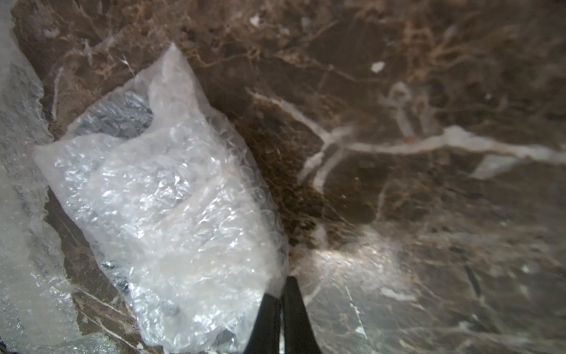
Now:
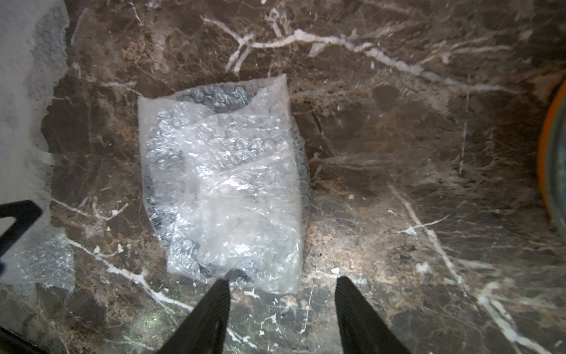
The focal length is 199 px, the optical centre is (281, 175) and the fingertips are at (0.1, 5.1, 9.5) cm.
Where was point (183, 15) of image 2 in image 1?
[215, 86]
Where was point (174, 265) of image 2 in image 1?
out of view
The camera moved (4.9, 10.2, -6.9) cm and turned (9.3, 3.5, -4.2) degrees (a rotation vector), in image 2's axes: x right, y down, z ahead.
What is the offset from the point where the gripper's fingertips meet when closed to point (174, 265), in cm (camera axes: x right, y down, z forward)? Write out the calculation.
Match in image 1: out of view, so can't triangulate
Depth by eye ≈ 17.0 cm
Right of the camera ≈ -9.2 cm
Down from the camera ≈ 7.2 cm
From the fingertips = (right, down, depth) - fingertips = (-9.2, 7.2, 17.0) - (0.1, 5.1, 9.5) = (-9.3, 2.1, 7.5) cm
Would the fingertips close on that exact spot? no
